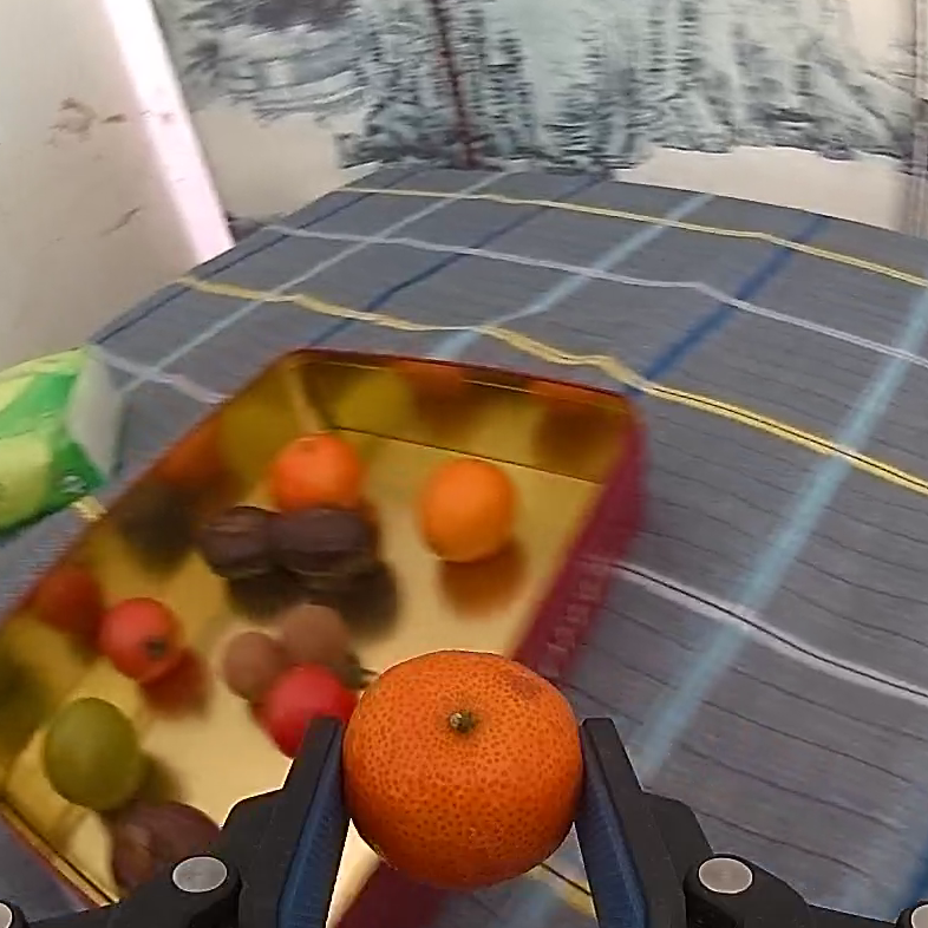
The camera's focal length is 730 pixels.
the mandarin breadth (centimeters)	3.6
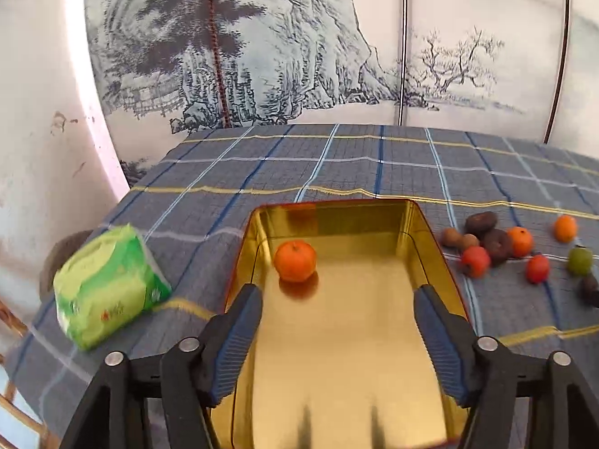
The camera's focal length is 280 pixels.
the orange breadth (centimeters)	4.1
